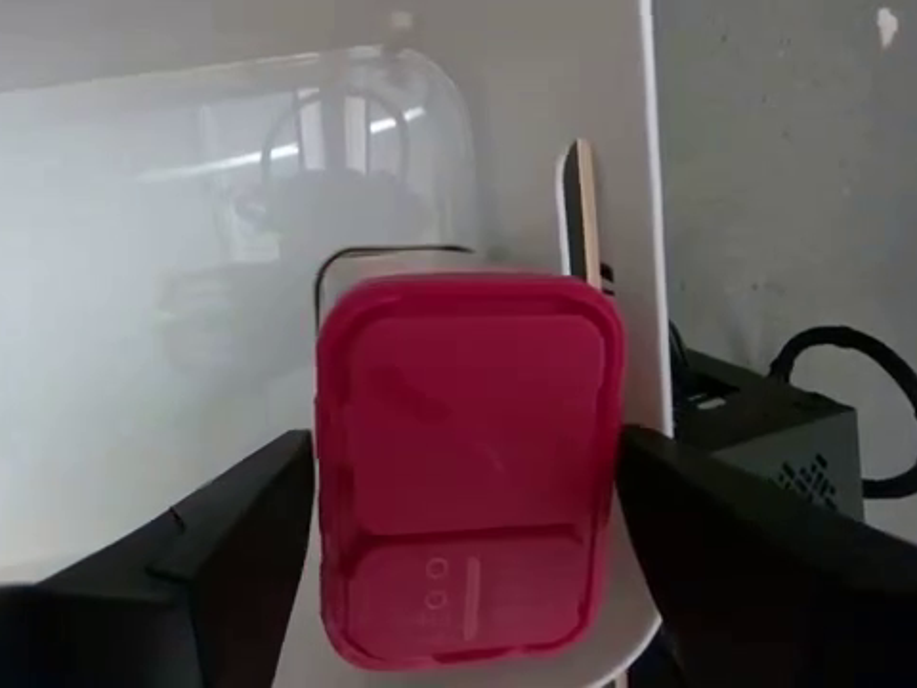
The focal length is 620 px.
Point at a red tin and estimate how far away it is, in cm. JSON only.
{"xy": [470, 465], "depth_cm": 9.1}
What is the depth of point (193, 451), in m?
0.170
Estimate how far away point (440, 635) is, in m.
0.096
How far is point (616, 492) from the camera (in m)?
0.097
